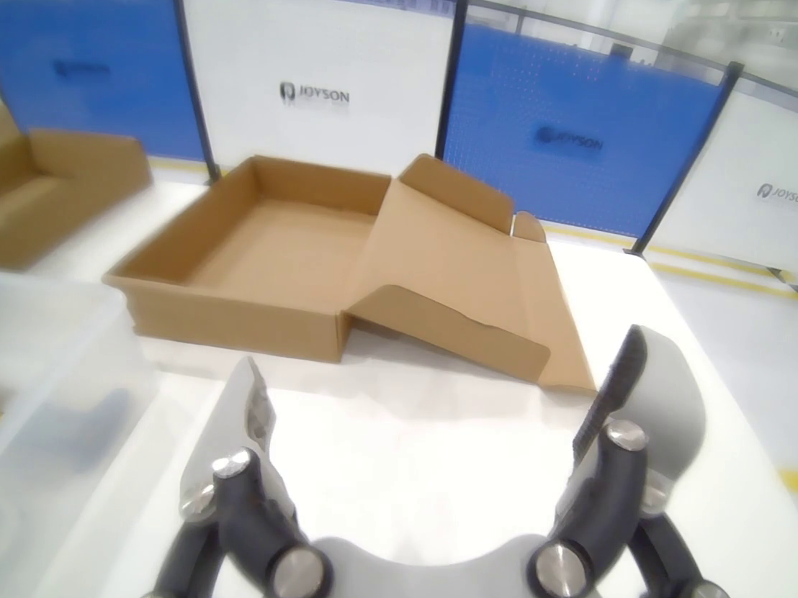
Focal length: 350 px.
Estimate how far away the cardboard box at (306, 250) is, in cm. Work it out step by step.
True span: about 49.2 cm
Edge pixels: (161, 233), (558, 280)
Span in the image = sqrt((558 - 161)^2 + (280 - 233)^2) = 400 px
Depth = focal length * true span / span in the image = 350 * 49.2 / 400 = 43.0 cm
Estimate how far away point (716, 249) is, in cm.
248.7
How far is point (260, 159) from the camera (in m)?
0.505
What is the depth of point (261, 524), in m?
0.068
